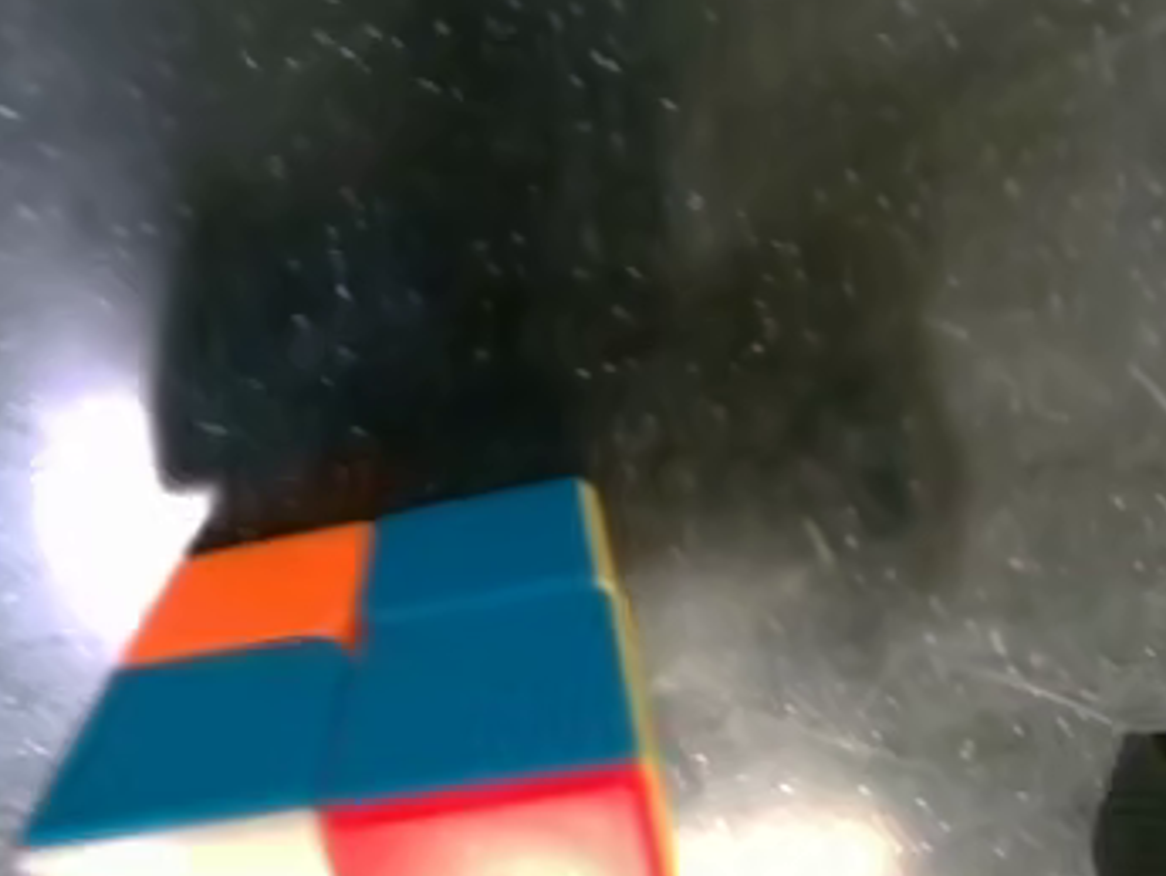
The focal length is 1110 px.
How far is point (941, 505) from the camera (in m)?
0.130
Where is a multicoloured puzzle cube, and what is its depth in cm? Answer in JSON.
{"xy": [353, 850], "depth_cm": 8.5}
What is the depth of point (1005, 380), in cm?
12.4
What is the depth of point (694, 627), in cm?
13.6
